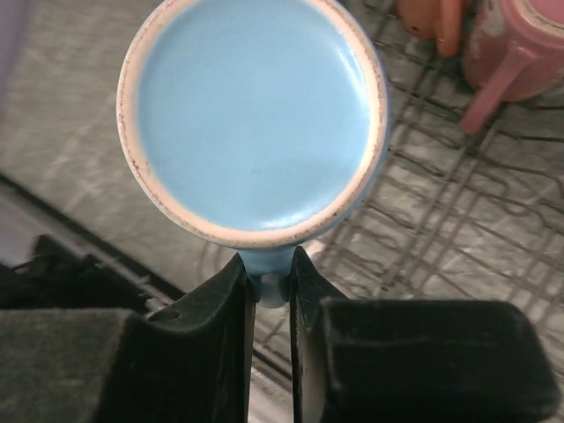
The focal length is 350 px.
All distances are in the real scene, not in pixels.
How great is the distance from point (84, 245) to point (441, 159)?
18.01 inches

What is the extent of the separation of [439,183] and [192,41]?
303 millimetres

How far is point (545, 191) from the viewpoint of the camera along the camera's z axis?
30.9 centimetres

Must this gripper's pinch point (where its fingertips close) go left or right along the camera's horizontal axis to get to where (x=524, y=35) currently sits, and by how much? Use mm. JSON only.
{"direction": "right", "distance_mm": 146}

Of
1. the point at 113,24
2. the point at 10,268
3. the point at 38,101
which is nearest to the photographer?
the point at 10,268

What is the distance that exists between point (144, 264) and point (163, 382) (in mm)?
440

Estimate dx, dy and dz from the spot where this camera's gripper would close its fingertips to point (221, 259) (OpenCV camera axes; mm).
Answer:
(-75, 42, 256)

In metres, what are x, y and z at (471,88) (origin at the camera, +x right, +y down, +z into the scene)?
(0.172, -0.114, 0.324)

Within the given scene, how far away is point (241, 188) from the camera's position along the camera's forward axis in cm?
8.2

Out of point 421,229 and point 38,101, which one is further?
point 38,101

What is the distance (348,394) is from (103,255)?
19.34 inches

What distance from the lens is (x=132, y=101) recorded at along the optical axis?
3.28 inches

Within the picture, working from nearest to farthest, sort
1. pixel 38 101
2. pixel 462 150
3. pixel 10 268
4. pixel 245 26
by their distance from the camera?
pixel 245 26
pixel 462 150
pixel 10 268
pixel 38 101

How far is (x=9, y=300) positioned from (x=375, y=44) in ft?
1.457

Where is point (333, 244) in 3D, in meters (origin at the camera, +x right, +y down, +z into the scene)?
(0.047, 0.037, 0.365)

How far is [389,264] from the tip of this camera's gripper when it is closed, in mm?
229

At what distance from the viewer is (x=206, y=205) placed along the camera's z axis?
0.082m

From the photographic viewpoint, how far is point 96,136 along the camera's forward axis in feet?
1.495

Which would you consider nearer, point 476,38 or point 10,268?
point 476,38

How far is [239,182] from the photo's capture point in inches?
3.23

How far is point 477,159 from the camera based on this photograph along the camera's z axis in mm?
322

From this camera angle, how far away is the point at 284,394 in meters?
0.385

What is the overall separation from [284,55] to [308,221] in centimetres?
3.9

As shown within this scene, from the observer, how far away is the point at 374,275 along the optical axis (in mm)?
354

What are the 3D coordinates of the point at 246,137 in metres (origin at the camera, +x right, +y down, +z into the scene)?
(-0.010, -0.017, 0.082)

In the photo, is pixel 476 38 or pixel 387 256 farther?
pixel 387 256

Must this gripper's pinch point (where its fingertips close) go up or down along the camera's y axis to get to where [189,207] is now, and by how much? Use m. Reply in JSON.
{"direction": "up", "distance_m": 0.017}
